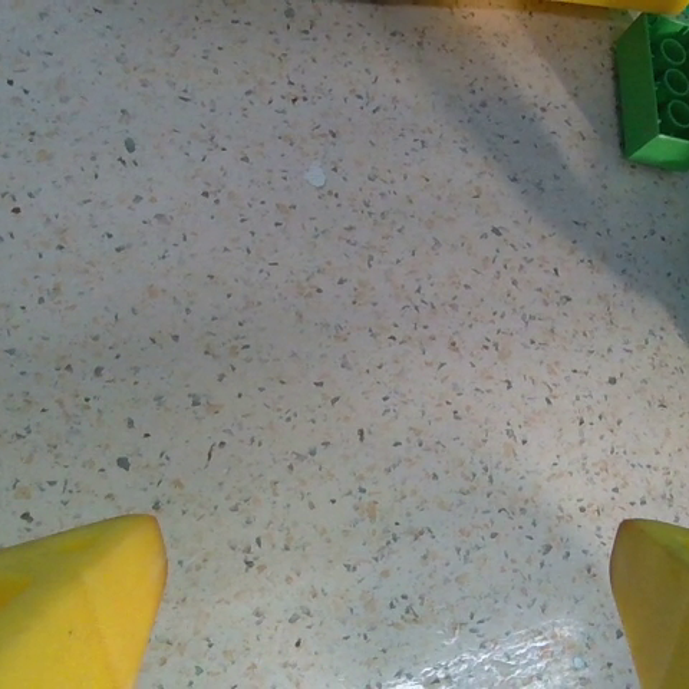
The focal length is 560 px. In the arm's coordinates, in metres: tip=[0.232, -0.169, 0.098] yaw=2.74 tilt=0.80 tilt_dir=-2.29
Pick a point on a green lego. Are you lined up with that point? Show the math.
Green lego: at (663, 86)
Where the gripper would land if it went straight down: (299, 527)
Gap right in the picture ≈ 0.142 m
Gap up in the picture ≈ 0.179 m
Picture right, in the arm's axes = (cos(yaw), sin(yaw)) = (cos(2.74), sin(2.74)) = (-0.920, 0.391)
Picture up, in the arm's axes = (-sin(yaw), cos(yaw)) = (-0.391, -0.920)
Move = gap right × picture right + gap up × picture up = 0.142 × (-0.920, 0.391) + 0.179 × (-0.391, -0.920) = (-0.201, -0.109) m
New position = tip + move = (0.232, -0.169) + (-0.201, -0.109) = (0.031, -0.278) m
Length of the move = √((-0.201)² + (-0.109)²) = 0.229 m
Lined up (within 0.02 m)? 0.229 ≥ 0.02, so no
